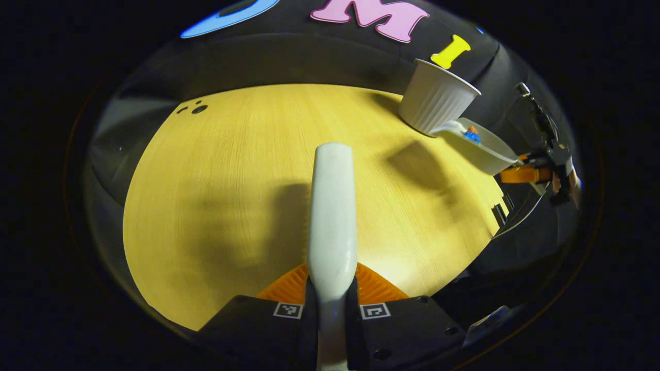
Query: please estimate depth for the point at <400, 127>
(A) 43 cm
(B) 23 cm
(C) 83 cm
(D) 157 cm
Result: A
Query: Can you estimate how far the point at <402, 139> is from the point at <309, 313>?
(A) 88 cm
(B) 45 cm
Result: B
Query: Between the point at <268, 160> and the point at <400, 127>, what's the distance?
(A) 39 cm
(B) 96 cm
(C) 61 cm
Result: A
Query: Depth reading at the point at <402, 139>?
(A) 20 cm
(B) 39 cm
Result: B
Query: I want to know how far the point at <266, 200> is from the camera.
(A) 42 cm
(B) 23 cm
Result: B
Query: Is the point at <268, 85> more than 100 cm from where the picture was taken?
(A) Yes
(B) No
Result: B
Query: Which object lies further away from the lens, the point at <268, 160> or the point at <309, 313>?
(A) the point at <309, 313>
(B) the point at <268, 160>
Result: B
